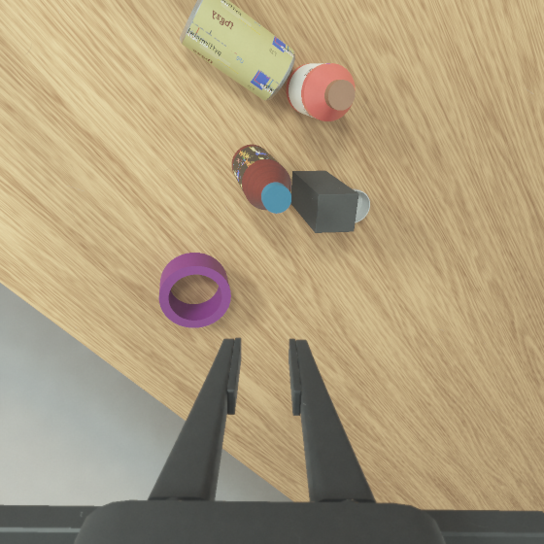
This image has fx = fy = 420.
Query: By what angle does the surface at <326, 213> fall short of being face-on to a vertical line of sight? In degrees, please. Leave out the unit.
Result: 0
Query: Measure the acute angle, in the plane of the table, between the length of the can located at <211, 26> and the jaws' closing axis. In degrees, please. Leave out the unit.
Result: 31
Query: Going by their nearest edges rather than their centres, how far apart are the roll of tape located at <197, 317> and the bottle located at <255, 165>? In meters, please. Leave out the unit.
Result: 0.12
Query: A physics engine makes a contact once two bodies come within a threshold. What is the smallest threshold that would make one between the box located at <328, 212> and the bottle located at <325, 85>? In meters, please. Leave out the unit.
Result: 0.08
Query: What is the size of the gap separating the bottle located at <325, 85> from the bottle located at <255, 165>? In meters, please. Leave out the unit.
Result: 0.07
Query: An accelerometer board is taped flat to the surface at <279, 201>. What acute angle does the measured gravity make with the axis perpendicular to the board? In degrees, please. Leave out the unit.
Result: 0
